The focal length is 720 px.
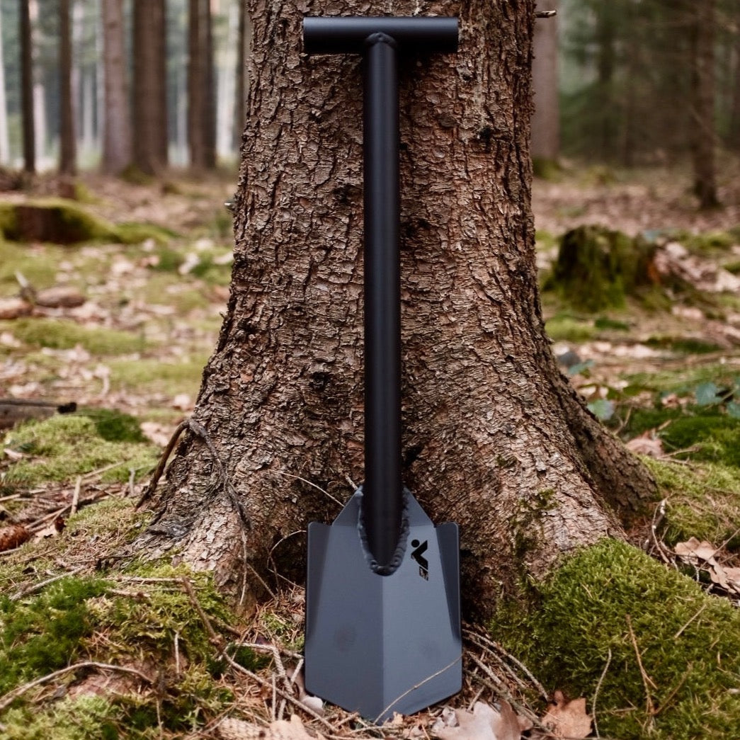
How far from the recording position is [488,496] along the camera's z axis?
2.03 m

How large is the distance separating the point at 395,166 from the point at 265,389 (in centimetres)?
73

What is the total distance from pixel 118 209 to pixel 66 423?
26.7ft

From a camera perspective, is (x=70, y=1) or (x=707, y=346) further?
(x=70, y=1)

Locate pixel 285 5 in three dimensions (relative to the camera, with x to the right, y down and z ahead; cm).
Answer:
(-23, -99, 196)

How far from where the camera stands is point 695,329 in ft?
18.2

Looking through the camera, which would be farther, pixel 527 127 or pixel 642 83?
pixel 642 83

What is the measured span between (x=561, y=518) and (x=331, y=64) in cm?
138

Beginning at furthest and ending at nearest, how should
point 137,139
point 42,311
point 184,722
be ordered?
point 137,139 → point 42,311 → point 184,722

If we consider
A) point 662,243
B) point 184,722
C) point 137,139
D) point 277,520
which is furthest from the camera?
point 137,139

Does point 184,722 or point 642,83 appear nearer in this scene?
point 184,722

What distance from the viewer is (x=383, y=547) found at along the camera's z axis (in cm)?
189

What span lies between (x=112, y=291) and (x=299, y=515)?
196 inches

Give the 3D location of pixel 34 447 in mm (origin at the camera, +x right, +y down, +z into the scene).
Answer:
(-1429, 329, 3070)

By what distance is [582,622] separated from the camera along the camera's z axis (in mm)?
1785

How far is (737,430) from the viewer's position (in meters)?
3.02

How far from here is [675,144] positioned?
17359mm

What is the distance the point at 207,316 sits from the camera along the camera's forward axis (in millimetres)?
6188

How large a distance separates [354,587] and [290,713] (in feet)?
1.10

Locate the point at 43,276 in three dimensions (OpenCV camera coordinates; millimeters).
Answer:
(-2912, -834, 6434)

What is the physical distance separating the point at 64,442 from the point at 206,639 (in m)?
1.67

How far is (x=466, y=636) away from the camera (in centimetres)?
198

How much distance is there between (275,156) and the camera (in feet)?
6.59
